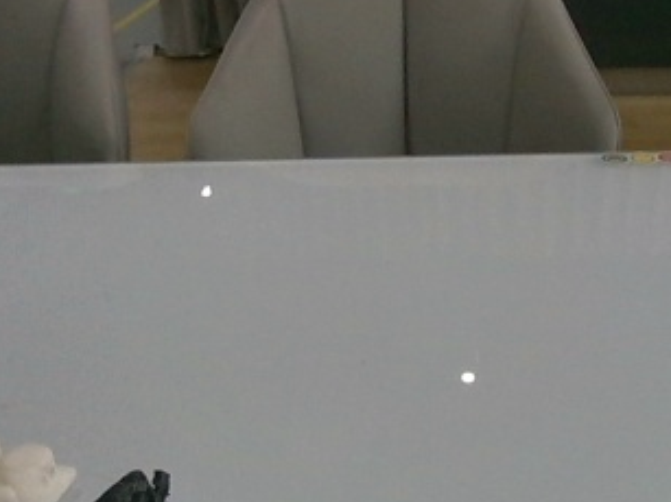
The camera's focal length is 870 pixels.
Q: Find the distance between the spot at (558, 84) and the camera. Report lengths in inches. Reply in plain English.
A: The depth at the spot at (558, 84) is 36.3 inches.
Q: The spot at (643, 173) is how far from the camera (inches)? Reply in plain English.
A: Measured from the camera, the spot at (643, 173) is 31.9 inches away.
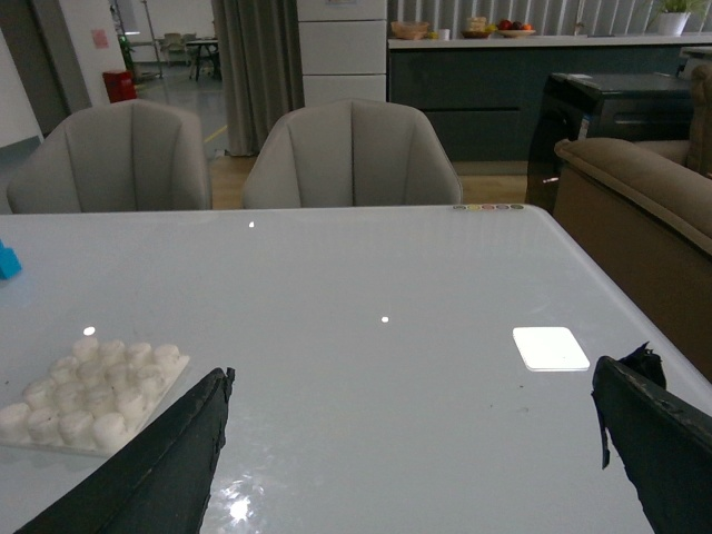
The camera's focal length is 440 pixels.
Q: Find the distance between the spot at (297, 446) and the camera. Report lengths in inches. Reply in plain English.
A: The depth at the spot at (297, 446) is 15.7 inches.
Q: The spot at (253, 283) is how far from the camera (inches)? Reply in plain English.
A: Measured from the camera, the spot at (253, 283) is 25.4 inches away.
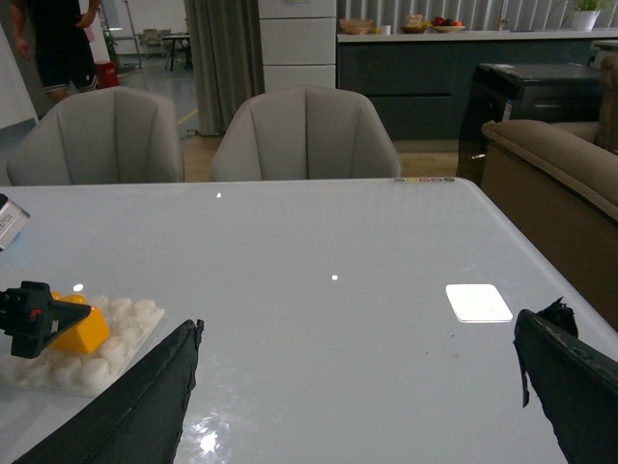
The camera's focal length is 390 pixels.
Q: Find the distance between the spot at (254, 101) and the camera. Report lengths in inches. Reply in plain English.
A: The depth at the spot at (254, 101) is 36.5 inches.
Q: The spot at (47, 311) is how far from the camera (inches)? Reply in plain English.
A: Measured from the camera, the spot at (47, 311) is 12.8 inches away.
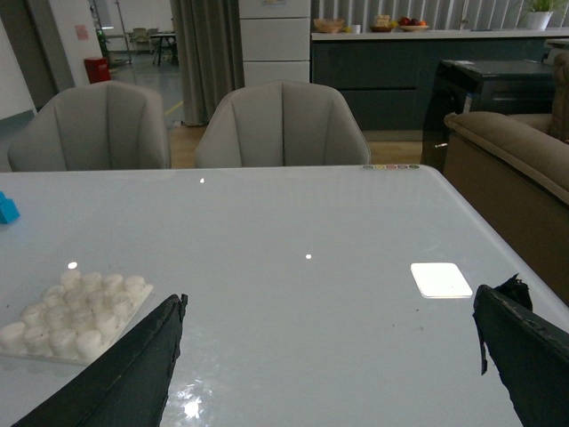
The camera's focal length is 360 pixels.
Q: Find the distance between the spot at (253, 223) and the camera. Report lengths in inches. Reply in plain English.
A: The depth at the spot at (253, 223) is 25.7 inches.
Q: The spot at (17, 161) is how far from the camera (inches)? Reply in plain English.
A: Measured from the camera, the spot at (17, 161) is 39.4 inches away.
